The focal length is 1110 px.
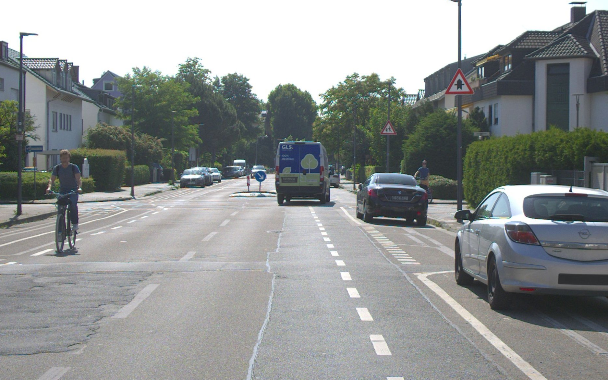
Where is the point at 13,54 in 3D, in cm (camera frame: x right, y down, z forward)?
(-1786, -825, 6816)

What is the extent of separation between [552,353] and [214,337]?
291 centimetres

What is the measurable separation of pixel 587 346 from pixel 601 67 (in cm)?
5371

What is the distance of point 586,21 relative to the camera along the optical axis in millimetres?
64497

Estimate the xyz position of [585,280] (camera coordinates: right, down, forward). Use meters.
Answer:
(2.92, 0.94, 11.58)

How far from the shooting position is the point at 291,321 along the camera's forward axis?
1096 cm

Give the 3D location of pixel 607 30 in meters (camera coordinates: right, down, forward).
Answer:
(17.23, -8.97, 63.16)

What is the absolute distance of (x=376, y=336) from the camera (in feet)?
32.9

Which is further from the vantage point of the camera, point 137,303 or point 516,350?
point 137,303

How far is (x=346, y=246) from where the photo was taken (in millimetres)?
20561

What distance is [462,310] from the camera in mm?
11991

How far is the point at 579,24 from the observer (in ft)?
212

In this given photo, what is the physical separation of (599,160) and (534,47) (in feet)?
124

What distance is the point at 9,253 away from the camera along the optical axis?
1913 cm

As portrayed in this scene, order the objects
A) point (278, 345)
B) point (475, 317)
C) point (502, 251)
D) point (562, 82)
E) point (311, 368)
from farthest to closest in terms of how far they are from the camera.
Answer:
1. point (562, 82)
2. point (502, 251)
3. point (475, 317)
4. point (278, 345)
5. point (311, 368)

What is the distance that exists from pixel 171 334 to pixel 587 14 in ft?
202

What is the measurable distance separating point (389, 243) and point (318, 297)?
358 inches

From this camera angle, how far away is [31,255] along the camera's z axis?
18.8 meters

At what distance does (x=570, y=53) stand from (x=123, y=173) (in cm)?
2691

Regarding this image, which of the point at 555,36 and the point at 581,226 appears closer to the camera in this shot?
the point at 581,226

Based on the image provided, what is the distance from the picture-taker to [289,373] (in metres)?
8.20

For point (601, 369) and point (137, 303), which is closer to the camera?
point (601, 369)

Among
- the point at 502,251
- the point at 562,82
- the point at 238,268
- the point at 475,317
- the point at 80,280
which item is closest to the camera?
the point at 475,317
